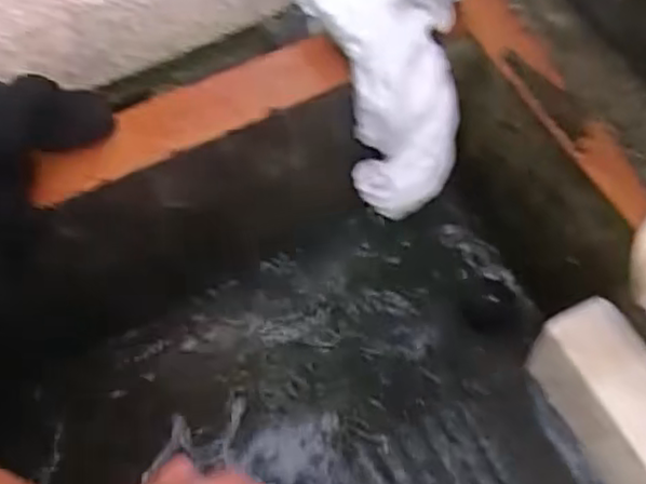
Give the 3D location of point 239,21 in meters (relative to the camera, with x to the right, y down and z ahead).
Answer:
(-0.168, -0.448, 1.509)

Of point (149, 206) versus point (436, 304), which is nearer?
point (149, 206)

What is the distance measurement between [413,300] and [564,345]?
195 mm

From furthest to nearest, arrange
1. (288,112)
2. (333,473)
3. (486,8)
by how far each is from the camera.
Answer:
(486,8), (288,112), (333,473)

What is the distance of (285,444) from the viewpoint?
0.556m

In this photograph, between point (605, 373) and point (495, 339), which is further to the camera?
point (495, 339)

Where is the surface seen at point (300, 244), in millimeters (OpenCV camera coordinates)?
(-23, 3, 784)

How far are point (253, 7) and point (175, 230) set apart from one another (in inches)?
38.10

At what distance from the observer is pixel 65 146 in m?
0.557

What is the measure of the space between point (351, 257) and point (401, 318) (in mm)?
83

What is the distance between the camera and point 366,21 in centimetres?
59.2

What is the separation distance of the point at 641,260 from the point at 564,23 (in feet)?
0.764

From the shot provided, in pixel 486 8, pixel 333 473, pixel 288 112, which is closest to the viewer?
pixel 333 473

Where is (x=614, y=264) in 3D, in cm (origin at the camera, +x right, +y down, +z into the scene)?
(24.0, 1.8, 59.8)

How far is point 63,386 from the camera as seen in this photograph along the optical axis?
710mm

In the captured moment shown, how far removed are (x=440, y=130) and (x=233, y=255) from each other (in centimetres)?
24.5

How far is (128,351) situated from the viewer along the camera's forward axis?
2.366ft

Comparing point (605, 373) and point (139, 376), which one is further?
point (139, 376)

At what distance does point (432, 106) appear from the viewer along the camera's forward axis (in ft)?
2.001

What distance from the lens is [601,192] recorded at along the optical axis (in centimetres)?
57.6

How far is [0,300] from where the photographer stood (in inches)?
24.01

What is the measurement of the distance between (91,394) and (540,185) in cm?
46.6

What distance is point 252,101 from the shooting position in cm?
59.2
